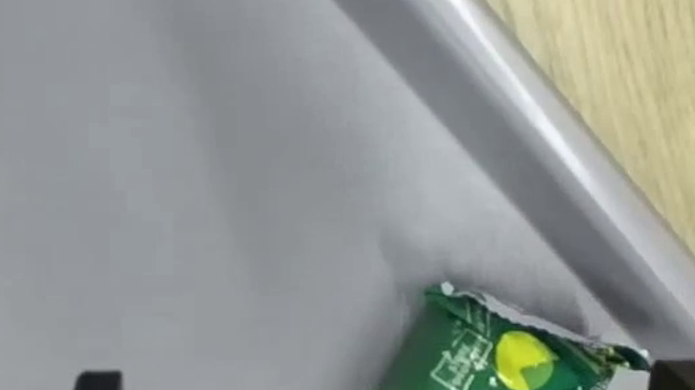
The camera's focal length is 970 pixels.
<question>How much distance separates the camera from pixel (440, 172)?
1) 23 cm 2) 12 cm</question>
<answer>1</answer>
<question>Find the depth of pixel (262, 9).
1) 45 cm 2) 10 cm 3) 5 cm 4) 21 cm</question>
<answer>4</answer>
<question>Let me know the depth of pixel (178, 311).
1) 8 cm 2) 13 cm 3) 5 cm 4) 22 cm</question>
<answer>4</answer>
